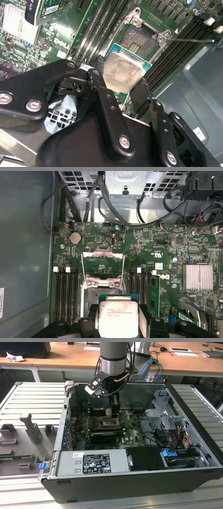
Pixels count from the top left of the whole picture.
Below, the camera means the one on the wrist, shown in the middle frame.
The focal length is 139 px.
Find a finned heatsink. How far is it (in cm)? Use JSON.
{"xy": [198, 277], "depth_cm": 22.4}
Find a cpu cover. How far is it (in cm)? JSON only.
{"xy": [102, 255], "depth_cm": 24.0}
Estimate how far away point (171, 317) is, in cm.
22.1
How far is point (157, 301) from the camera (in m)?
0.20
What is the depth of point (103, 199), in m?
0.26
